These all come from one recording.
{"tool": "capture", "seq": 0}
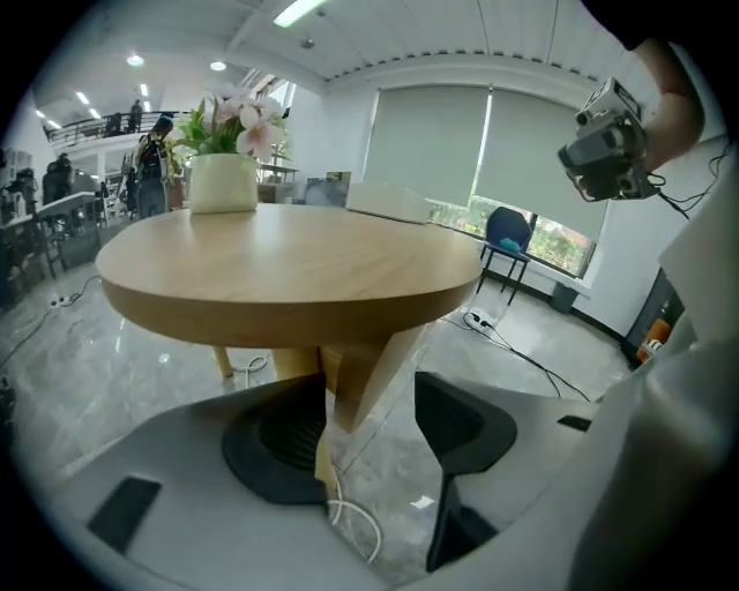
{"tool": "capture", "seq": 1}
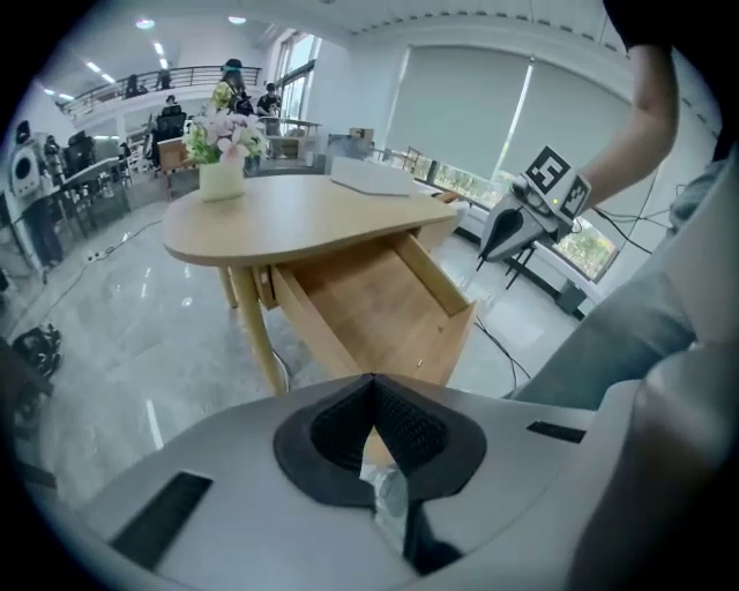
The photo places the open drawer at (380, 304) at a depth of 36cm.
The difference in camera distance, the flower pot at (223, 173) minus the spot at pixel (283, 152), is -265cm.
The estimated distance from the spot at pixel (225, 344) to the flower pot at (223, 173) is 55cm.
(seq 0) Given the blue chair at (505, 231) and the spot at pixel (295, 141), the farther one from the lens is the spot at pixel (295, 141).
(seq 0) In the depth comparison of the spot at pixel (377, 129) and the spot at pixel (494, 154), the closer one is the spot at pixel (494, 154).
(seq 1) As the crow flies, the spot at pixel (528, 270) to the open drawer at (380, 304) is 221cm.
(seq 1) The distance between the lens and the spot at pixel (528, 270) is 161cm.
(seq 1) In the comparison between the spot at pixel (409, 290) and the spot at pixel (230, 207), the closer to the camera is the spot at pixel (230, 207).
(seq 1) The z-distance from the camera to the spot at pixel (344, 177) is 52cm.
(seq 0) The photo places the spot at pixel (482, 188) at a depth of 186cm.
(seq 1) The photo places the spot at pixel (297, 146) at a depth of 295cm.
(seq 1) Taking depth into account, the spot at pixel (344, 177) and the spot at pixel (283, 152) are 389cm apart.
